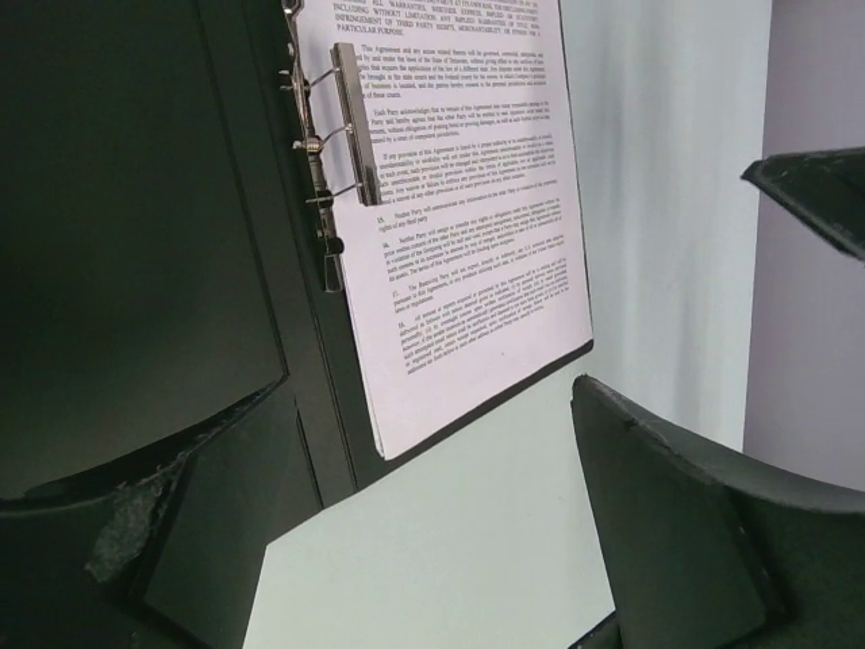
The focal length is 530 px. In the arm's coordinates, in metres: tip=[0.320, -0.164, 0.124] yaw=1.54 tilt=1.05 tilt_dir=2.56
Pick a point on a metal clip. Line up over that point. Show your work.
Metal clip: at (356, 129)
Going straight down, the gripper lands at: (263, 360)
Error right in the picture ≈ 0.036 m
Error up in the picture ≈ 0.102 m
Picture right, in the arm's axes = (cos(yaw), sin(yaw)) = (cos(1.54), sin(1.54)) = (0.031, 1.000)
Picture up, in the arm's axes = (-sin(yaw), cos(yaw)) = (-1.000, 0.031)
Move = error right × picture right + error up × picture up = 0.036 × (0.031, 1.000) + 0.102 × (-1.000, 0.031) = (-0.101, 0.039) m
Target = tip + move = (0.320, -0.164) + (-0.101, 0.039) = (0.219, -0.125) m
Distance to move = √((-0.101)² + 0.039²) = 0.108 m
Lined up before moving (within 0.02 m)? 0.108 ≥ 0.02, so no
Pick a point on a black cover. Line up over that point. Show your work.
Black cover: at (123, 244)
Going straight down, the gripper lands at: (263, 360)
Error right in the picture ≈ -0.052 m
Error up in the picture ≈ 0.046 m
Picture right, in the arm's axes = (cos(yaw), sin(yaw)) = (cos(1.54), sin(1.54)) = (0.031, 1.000)
Picture up, in the arm's axes = (-sin(yaw), cos(yaw)) = (-1.000, 0.031)
Move = error right × picture right + error up × picture up = -0.052 × (0.031, 1.000) + 0.046 × (-1.000, 0.031) = (-0.048, -0.051) m
Target = tip + move = (0.320, -0.164) + (-0.048, -0.051) = (0.272, -0.215) m
Distance to move = √((-0.048)² + (-0.051)²) = 0.070 m
Lined up before moving (within 0.02 m)? 0.070 ≥ 0.02, so no
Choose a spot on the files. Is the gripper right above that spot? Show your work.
Files: at (460, 203)
Going straight down, the gripper lands at: (263, 360)
Error right in the picture ≈ 0.122 m
Error up in the picture ≈ 0.082 m
Picture right, in the arm's axes = (cos(yaw), sin(yaw)) = (cos(1.54), sin(1.54)) = (0.031, 1.000)
Picture up, in the arm's axes = (-sin(yaw), cos(yaw)) = (-1.000, 0.031)
Move = error right × picture right + error up × picture up = 0.122 × (0.031, 1.000) + 0.082 × (-1.000, 0.031) = (-0.078, 0.125) m
Target = tip + move = (0.320, -0.164) + (-0.078, 0.125) = (0.242, -0.039) m
Distance to move = √((-0.078)² + 0.125²) = 0.147 m
Lined up (within 0.02 m)? 0.147 ≥ 0.02, so no
